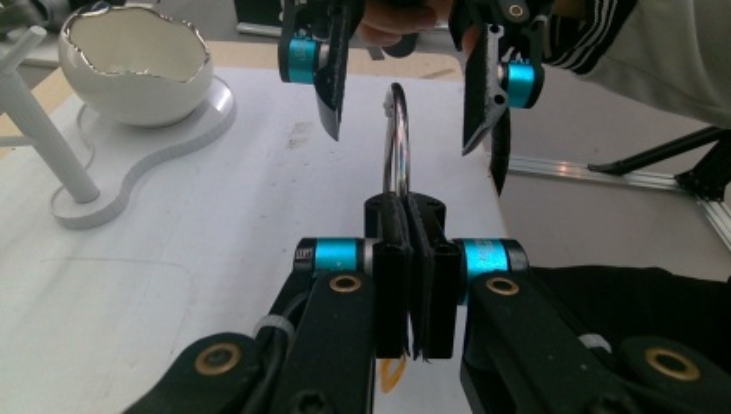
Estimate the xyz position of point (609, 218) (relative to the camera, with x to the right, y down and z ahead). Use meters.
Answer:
(0.819, 0.037, 1.249)

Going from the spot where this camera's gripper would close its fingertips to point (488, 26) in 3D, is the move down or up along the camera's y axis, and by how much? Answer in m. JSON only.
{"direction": "up", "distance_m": 0.078}

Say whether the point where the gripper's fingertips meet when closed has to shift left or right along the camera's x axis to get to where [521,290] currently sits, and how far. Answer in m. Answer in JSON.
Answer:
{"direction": "right", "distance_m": 0.019}

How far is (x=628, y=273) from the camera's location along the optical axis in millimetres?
419

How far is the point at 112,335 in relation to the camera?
26.7 centimetres

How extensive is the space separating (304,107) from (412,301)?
1.358 ft

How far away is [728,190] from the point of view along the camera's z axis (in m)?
1.292

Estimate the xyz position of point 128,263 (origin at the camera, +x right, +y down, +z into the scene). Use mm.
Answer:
(-196, 46, 308)

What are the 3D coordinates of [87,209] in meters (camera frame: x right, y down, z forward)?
(-0.245, 0.002, 0.327)

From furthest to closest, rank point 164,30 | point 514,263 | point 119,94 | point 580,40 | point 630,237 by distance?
point 630,237, point 164,30, point 119,94, point 580,40, point 514,263

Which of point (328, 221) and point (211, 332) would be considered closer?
point (211, 332)

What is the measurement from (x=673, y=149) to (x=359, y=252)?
1.573m

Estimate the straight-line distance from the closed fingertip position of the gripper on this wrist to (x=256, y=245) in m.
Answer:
0.237

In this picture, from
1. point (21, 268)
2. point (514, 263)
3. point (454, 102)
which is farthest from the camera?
point (454, 102)

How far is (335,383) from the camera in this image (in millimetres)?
50

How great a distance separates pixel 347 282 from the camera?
7.3 cm

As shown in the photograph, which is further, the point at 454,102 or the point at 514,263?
the point at 454,102

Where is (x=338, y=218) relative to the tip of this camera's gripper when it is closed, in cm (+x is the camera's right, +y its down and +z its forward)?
(-3.5, 0.3, 23.6)

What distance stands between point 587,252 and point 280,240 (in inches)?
44.53

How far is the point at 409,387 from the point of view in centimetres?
25.4

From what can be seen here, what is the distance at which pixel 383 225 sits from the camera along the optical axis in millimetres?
97

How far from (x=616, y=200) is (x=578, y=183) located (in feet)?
0.437

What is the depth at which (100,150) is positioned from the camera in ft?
1.240

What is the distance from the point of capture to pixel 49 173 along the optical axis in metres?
0.369

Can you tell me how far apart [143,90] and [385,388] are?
333 mm

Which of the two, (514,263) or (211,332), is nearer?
(514,263)
